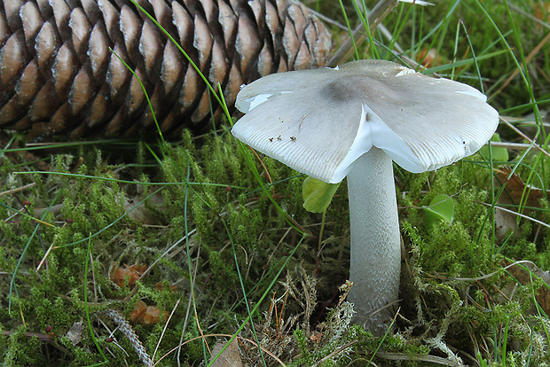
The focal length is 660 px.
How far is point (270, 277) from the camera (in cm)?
15.8
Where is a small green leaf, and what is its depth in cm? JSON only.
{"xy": [318, 194], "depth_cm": 14.9}
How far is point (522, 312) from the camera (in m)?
0.143
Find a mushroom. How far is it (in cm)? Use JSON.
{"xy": [365, 151], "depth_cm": 12.4}
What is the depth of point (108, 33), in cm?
17.4
